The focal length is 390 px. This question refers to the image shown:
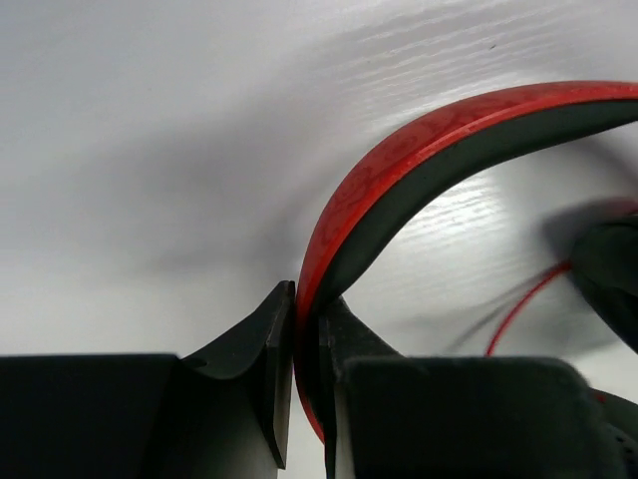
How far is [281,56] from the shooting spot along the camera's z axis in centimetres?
13.3

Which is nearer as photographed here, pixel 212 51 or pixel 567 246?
pixel 212 51

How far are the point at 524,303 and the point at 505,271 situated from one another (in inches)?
0.88

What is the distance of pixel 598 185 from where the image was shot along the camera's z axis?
160 millimetres

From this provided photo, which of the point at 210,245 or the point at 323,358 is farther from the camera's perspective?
the point at 210,245

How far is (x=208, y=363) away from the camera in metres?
0.071

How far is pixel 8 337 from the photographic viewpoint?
0.180 m

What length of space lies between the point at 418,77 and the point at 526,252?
0.302 feet

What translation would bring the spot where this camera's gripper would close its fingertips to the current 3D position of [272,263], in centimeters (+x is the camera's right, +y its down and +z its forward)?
(-1.6, -0.8, 2.0)

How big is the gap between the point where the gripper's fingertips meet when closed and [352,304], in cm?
3.9

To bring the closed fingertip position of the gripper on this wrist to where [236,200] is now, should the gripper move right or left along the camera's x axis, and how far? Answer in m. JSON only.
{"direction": "left", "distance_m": 0.028}

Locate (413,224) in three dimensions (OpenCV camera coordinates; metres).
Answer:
(0.038, -0.009, 0.164)

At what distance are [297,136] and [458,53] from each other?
0.063 m

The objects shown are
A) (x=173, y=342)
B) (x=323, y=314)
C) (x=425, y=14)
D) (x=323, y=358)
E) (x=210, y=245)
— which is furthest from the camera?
(x=173, y=342)

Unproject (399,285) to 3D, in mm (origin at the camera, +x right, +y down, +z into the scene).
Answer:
(35, 19, 178)

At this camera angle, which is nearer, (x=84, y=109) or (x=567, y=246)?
(x=84, y=109)

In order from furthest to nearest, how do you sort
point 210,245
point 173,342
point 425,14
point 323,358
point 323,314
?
point 173,342 > point 210,245 > point 425,14 > point 323,314 > point 323,358

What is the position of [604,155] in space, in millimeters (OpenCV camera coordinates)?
(113, -36, 155)

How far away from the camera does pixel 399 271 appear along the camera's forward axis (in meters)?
0.175

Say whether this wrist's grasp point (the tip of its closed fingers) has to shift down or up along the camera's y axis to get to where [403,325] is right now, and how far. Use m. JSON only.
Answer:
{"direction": "down", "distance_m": 0.023}

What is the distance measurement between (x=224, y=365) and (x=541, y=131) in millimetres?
92

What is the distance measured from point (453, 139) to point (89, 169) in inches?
5.17

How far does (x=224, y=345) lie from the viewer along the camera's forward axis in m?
0.084

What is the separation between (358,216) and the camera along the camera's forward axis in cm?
10.2

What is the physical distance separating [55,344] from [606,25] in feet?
0.857

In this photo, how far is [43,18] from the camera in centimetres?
12.5

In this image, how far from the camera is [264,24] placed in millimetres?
129
